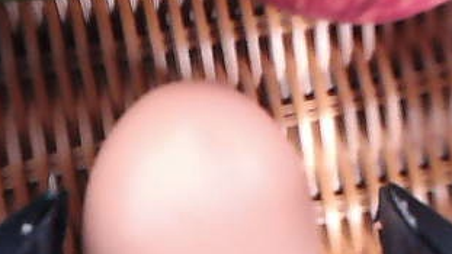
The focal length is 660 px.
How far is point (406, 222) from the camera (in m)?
0.108
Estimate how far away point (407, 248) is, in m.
0.107
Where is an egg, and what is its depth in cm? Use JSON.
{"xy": [202, 246], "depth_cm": 10.8}
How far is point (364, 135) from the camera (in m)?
0.151
